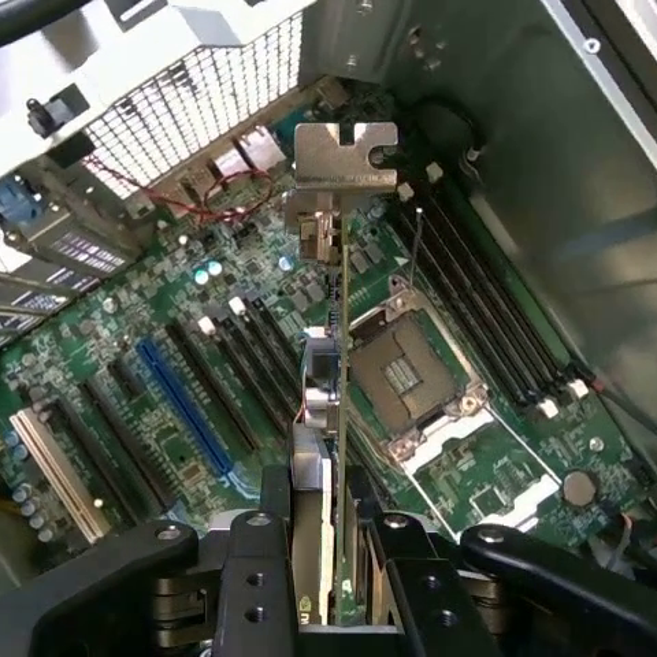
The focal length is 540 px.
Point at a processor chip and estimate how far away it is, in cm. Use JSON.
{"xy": [397, 368], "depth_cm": 31.5}
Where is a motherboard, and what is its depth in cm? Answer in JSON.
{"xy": [147, 404], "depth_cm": 31.9}
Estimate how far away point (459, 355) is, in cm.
31.5
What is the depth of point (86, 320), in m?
0.319
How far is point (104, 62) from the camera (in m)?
0.169
